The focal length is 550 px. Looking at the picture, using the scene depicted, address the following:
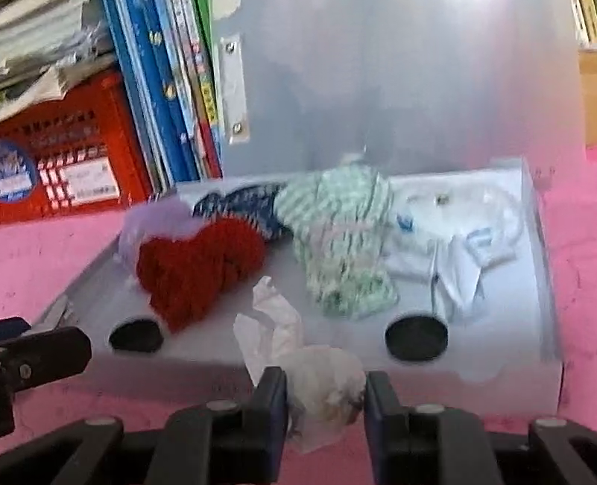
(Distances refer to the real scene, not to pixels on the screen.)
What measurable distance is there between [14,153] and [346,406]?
1.842ft

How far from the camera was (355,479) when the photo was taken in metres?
0.221

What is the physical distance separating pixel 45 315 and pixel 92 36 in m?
0.271

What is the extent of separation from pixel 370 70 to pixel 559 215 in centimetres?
19.5

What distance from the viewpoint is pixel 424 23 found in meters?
0.421

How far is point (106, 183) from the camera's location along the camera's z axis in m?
0.550

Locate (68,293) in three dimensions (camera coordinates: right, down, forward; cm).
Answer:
(-15.6, 3.4, 35.1)

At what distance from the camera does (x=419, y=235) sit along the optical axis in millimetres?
328

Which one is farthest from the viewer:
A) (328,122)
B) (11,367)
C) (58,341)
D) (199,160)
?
(199,160)

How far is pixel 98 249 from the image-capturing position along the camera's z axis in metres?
0.483

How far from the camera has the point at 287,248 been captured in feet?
1.314

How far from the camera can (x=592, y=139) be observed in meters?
0.432

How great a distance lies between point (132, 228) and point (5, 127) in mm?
278

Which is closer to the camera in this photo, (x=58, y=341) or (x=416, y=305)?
(x=58, y=341)

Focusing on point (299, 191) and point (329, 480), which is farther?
point (299, 191)

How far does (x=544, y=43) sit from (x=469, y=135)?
3.92 inches

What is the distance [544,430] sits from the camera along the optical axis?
81 mm

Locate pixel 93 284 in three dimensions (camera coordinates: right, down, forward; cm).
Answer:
(-14.6, 3.0, 37.5)

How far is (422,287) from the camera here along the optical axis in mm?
315

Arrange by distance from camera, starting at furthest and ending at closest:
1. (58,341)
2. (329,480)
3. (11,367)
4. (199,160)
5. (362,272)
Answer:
(199,160)
(362,272)
(329,480)
(58,341)
(11,367)

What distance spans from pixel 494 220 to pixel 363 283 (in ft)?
0.303

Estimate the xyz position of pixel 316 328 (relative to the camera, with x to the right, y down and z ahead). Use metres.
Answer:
(0.010, 0.049, 0.313)

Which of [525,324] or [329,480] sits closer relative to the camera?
[329,480]
